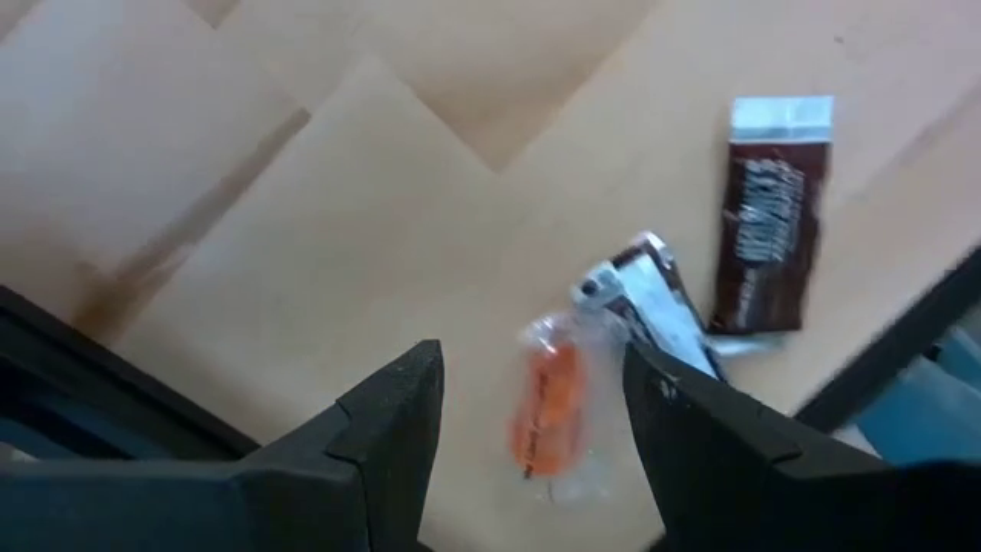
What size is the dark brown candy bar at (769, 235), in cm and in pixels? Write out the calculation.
Physical size ≈ 6.9 cm
Edges: (759, 332), (784, 98)
Size in the image = sqrt((784 - 759)^2 + (332 - 98)^2) = 235 px
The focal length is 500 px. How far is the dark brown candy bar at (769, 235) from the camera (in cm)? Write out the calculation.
Depth = focal length * physical size / size in the image = 500 * 6.9 / 235 = 14.7 cm
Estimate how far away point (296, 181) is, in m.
0.12
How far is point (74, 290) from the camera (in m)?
0.12
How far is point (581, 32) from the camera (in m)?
0.12
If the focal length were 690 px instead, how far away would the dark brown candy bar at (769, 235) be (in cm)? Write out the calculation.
Depth = focal length * physical size / size in the image = 690 * 6.9 / 235 = 20.3 cm
